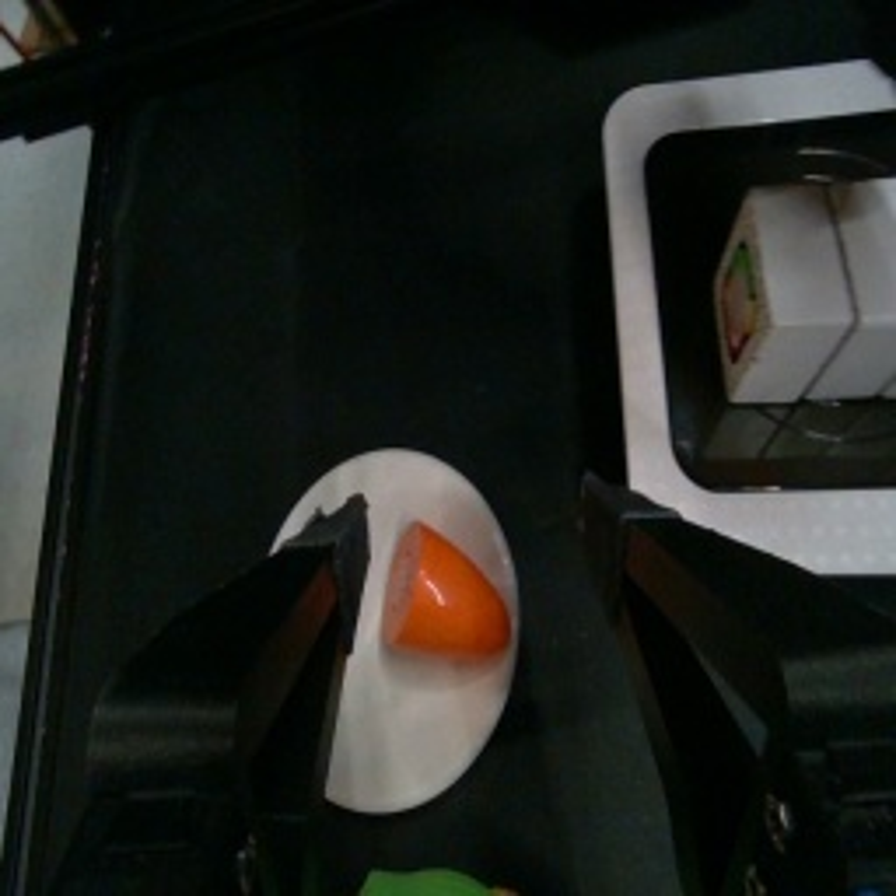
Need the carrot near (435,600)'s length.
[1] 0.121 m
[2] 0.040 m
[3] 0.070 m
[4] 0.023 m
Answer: 2
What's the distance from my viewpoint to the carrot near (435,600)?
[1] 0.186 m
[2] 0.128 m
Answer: 1
